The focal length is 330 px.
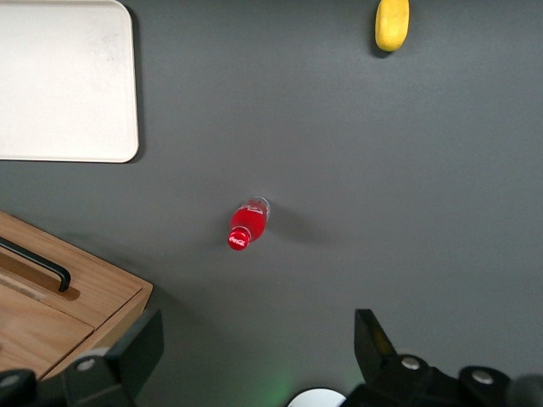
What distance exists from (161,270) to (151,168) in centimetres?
19.8

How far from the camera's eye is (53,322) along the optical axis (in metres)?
0.460

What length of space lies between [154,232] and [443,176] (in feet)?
1.770

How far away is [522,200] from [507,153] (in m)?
0.090

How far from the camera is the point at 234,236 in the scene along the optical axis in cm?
42.5

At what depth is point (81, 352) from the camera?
0.436 m

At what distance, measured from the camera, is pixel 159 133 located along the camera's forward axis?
23.17 inches

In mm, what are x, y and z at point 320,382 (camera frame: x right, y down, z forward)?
(92, 366, 663)

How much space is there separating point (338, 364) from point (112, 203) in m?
0.543

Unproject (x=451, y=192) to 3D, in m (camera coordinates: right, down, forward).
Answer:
(0.315, -0.020, 0.580)

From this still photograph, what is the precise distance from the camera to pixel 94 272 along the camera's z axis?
0.595 meters

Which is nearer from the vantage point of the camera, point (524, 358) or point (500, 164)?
point (500, 164)

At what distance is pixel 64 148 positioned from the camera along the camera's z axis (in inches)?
23.63

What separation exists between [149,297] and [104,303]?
0.118 m

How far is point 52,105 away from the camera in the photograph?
1.927 feet

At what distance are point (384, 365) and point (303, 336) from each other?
58.5 centimetres

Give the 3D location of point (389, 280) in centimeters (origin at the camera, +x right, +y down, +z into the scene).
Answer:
(21.6, 14.4, 61.6)

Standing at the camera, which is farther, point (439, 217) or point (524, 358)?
point (524, 358)

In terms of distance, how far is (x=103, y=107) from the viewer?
1.917 feet

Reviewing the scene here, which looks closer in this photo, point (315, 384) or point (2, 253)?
point (2, 253)

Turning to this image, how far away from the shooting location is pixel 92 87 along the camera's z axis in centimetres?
57.9
